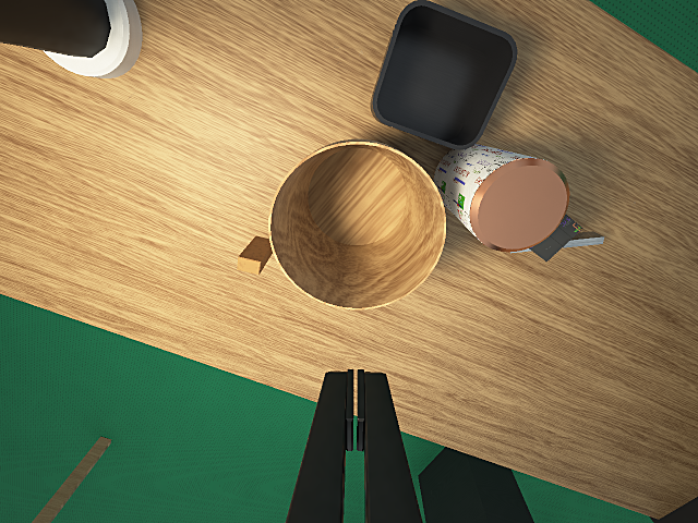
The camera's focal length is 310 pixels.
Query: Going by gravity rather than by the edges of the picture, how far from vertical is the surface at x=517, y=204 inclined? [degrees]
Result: 90
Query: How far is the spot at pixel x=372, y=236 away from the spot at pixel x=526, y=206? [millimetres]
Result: 166
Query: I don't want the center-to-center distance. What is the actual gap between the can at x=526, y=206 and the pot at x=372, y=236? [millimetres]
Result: 15
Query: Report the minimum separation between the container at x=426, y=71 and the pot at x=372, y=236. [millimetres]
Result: 15
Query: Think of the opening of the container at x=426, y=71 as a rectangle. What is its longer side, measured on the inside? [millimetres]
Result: 88
